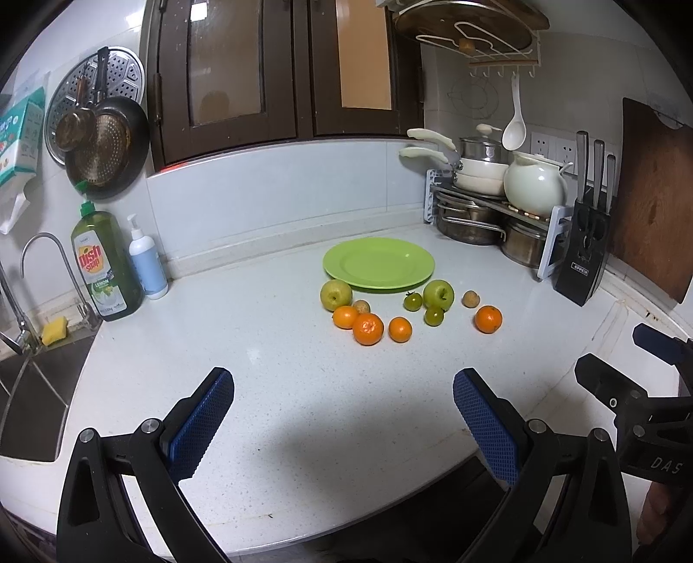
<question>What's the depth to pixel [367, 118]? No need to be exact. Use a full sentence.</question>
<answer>From the viewpoint of this photo, pixel [367, 118] is 62cm away.</answer>
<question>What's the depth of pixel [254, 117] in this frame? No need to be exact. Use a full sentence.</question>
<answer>The estimated depth of pixel [254, 117] from the camera is 51cm.</answer>
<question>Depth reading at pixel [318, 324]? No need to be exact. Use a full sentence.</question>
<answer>The distance between the camera and pixel [318, 324] comes out to 39cm.</answer>
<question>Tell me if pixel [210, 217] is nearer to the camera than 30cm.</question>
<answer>No</answer>
